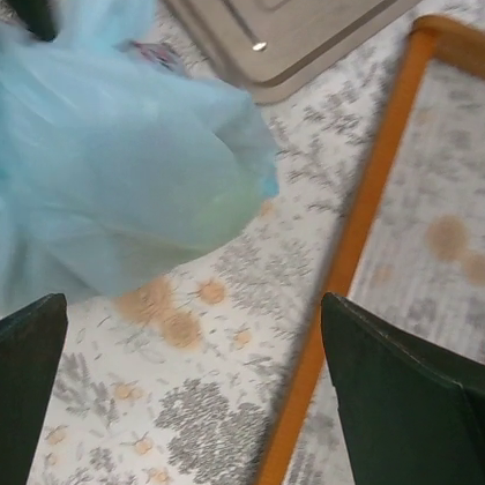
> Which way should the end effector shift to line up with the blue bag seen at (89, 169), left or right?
It's left for the blue bag seen at (89, 169).
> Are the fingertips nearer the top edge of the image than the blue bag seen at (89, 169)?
No.
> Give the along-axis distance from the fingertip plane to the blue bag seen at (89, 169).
5.7 cm.
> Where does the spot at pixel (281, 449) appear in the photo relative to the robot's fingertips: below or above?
In the photo, the spot at pixel (281, 449) is below the robot's fingertips.
